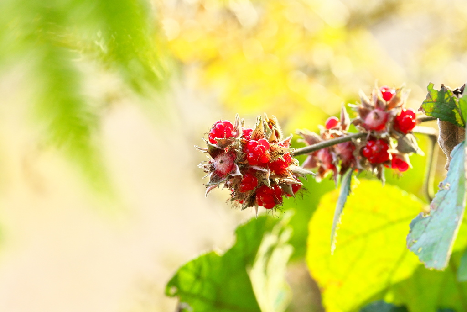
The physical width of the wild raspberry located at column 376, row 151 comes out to 0.011 m.
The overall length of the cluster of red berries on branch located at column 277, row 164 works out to 0.085 m.
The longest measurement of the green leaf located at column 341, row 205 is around 0.034 m.
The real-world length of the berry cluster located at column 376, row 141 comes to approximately 0.051 m.
